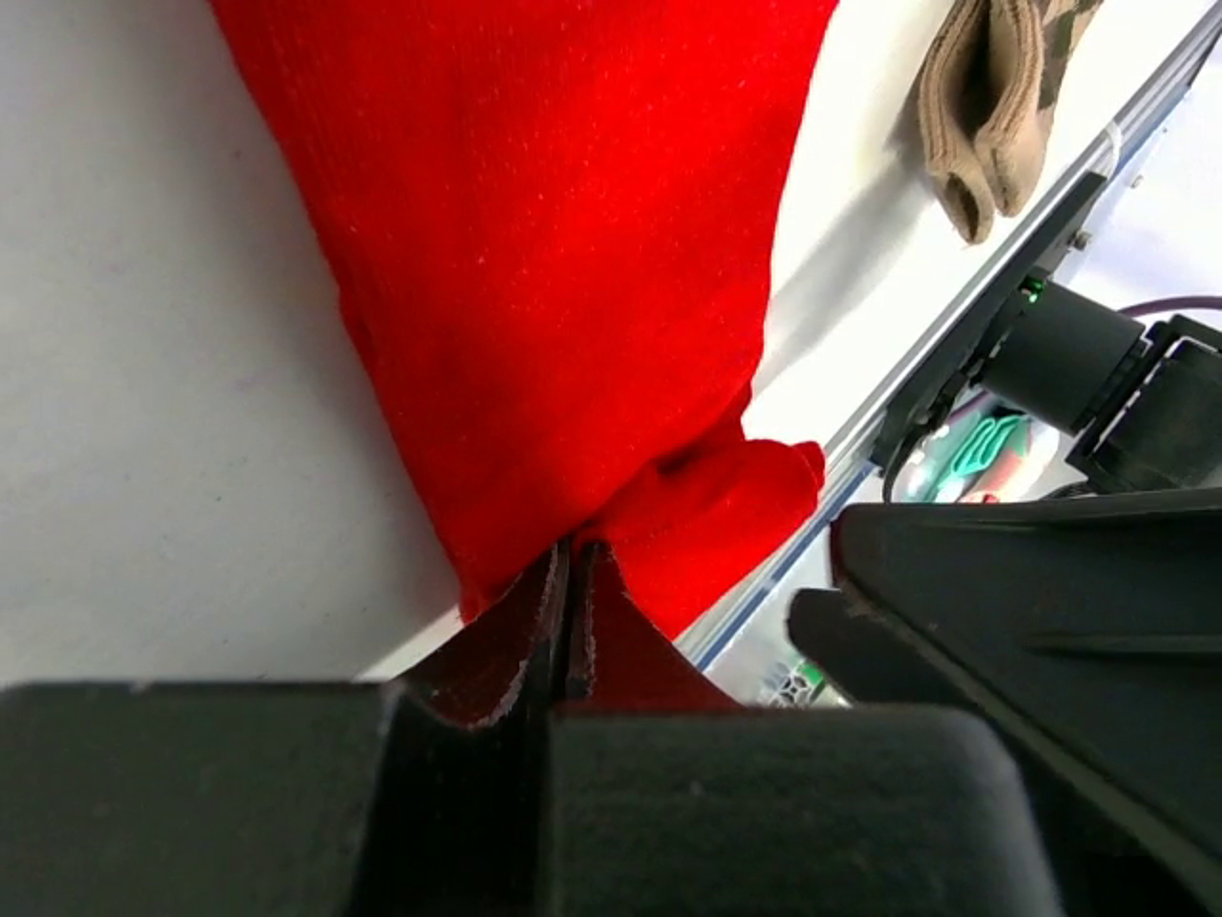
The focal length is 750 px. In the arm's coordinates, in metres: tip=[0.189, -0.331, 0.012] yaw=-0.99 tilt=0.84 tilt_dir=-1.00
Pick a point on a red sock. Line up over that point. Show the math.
Red sock: at (541, 182)
Spot straight below the gripper: (552, 531)
Offset right in the picture ≈ -0.002 m
Offset up in the picture ≈ 0.080 m
Picture right, in the arm's axes = (cos(yaw), sin(yaw)) = (cos(-0.99), sin(-0.99)) = (0.549, -0.836)
Picture up, in the arm's axes = (-sin(yaw), cos(yaw)) = (0.836, 0.549)
Move = offset right × picture right + offset up × picture up = -0.002 × (0.549, -0.836) + 0.080 × (0.836, 0.549) = (0.066, 0.046) m
Target = tip + move = (0.189, -0.331) + (0.066, 0.046) = (0.255, -0.285) m
Distance to move = √(0.066² + 0.046²) = 0.080 m
Lined up already (within 0.02 m)? 0.080 ≥ 0.02, so no
